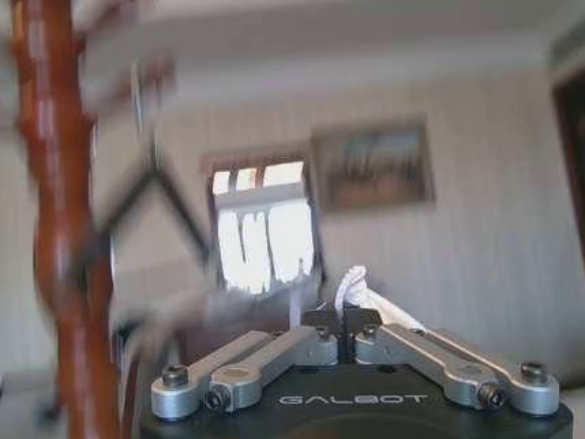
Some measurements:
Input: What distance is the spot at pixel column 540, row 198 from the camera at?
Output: That's 376.7 centimeters.
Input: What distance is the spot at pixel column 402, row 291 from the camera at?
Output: That's 365.5 centimeters.
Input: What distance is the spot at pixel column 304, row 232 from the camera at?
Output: That's 366.8 centimeters.
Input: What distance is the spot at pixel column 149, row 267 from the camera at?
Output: That's 361.0 centimeters.
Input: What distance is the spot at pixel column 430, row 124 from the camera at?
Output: That's 380.2 centimeters.
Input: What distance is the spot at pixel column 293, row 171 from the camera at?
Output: That's 370.7 centimeters.
